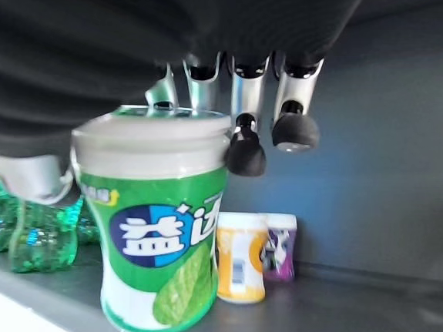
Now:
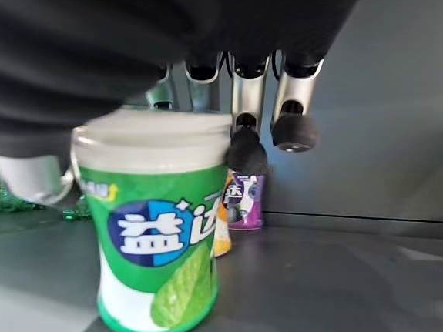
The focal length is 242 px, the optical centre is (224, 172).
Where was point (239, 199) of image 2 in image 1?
[274, 251]
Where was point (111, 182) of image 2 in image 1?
moved
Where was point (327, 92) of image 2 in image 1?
[352, 158]
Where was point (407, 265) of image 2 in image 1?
[423, 325]
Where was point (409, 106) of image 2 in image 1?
[429, 174]
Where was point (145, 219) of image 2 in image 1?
moved
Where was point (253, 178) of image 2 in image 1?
[286, 233]
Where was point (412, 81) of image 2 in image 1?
[430, 152]
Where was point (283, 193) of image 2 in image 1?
[314, 247]
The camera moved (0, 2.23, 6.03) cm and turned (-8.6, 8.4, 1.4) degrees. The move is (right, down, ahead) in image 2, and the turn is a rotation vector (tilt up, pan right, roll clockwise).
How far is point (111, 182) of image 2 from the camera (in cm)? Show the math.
Same point in image 1: it moved, so can't triangulate
Estimated depth ~ 7.9 cm
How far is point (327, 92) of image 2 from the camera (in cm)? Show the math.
Same point in image 1: (352, 158)
Lens distortion: small
Corrected for the turn = (352, 158) rotated by (8.6, -8.4, -1.4) degrees = (311, 120)
Parallax in y = 120 - 92 = 28 px
Pixels from centre = 120 - 172 = -52 px
Depth = (focal length * move down - pixels from centre * move ahead) / parallax = (242 * 2.23 - (-52) * 6.03) / 28 = (539.66 - (-313.56)) / 28 = 853.22 / 28 = 30.5 cm
